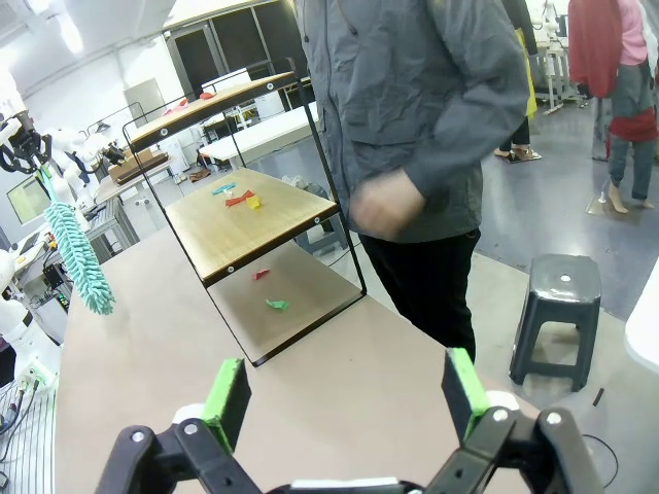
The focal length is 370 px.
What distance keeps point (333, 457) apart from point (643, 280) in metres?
1.716

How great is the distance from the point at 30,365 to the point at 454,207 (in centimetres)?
115.3

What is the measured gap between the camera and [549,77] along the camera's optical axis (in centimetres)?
338.8

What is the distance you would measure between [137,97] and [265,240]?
605.0 centimetres

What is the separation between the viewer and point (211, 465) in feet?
0.271

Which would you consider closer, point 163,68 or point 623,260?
point 623,260

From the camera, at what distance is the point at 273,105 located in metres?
5.664

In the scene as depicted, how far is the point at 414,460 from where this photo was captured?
13.02 inches

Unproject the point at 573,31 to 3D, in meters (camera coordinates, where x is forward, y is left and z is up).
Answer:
(1.387, -1.279, 1.187)

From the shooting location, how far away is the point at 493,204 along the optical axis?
89.71 inches

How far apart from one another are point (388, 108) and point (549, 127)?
3485mm

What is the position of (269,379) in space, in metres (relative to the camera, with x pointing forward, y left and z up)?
(0.484, 0.084, -0.168)

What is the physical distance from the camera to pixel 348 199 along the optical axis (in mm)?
755

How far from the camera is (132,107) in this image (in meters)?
5.073

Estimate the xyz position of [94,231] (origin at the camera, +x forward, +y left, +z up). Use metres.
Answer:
(1.920, 1.426, 0.152)

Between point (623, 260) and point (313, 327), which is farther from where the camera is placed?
point (623, 260)

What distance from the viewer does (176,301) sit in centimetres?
72.8

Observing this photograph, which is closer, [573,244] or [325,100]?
[325,100]

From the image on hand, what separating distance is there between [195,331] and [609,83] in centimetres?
206.0

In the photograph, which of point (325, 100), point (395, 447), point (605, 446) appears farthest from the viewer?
point (605, 446)

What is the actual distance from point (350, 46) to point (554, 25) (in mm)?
4103

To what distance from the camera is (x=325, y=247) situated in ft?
8.136

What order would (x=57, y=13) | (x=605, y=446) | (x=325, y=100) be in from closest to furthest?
(x=325, y=100) → (x=605, y=446) → (x=57, y=13)
